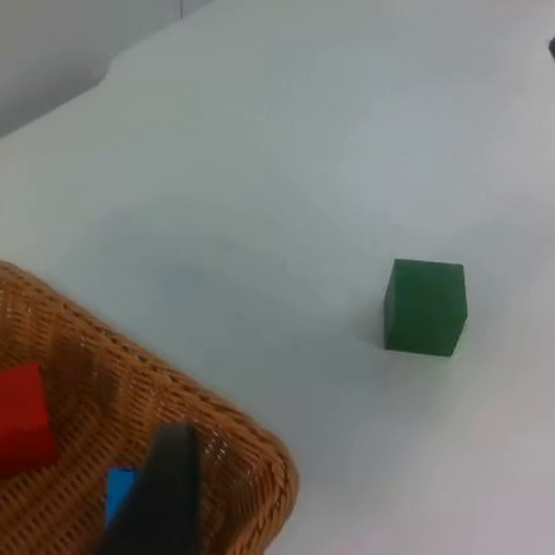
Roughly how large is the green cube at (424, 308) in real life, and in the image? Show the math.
Actual size ≈ 6.7 cm
Endpoints: (421, 353), (429, 261)
Size in pixels = √((429 - 421)² + (353 - 261)²) = 92 px
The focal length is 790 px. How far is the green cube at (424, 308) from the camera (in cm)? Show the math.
Depth = focal length × actual size / size in pixels = 790 × 6.7 / 92 = 57.5 cm
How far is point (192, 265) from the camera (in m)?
0.657
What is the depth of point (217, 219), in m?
0.695
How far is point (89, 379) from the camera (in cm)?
55.1
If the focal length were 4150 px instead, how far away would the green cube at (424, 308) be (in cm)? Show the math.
Depth = focal length × actual size / size in pixels = 4150 × 6.7 / 92 = 302.2 cm
